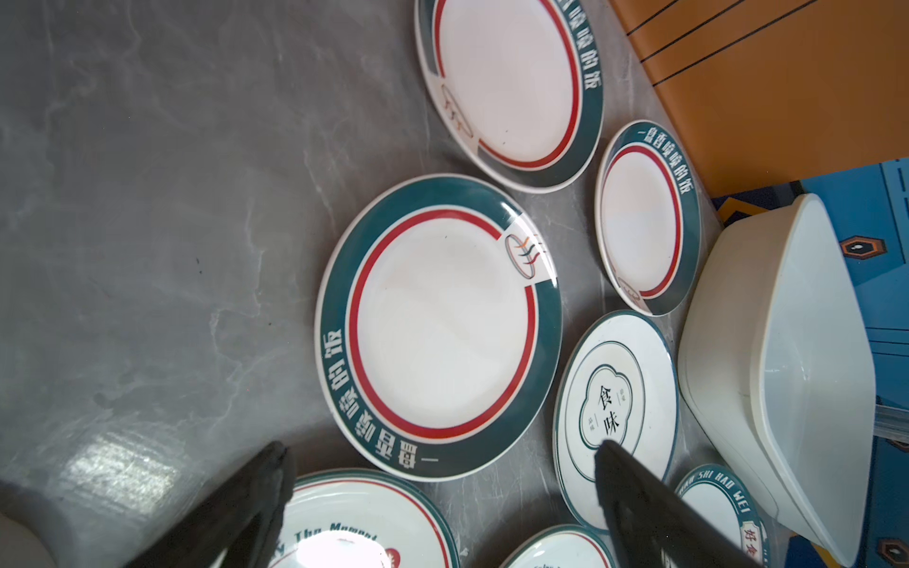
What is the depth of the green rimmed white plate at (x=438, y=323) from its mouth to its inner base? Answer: 0.022 metres
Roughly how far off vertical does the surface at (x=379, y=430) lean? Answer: 56 deg
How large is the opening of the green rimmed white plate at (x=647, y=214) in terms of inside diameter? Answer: 0.185 metres
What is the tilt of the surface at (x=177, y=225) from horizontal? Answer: 0 deg
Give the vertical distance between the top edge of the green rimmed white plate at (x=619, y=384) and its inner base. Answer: 0.019 metres
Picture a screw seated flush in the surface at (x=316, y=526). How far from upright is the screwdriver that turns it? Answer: 16 deg
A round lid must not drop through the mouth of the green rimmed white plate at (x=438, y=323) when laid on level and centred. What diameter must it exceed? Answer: 0.191 metres
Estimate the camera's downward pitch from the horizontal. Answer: 59 deg
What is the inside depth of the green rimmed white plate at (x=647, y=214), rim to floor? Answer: 0.020 metres
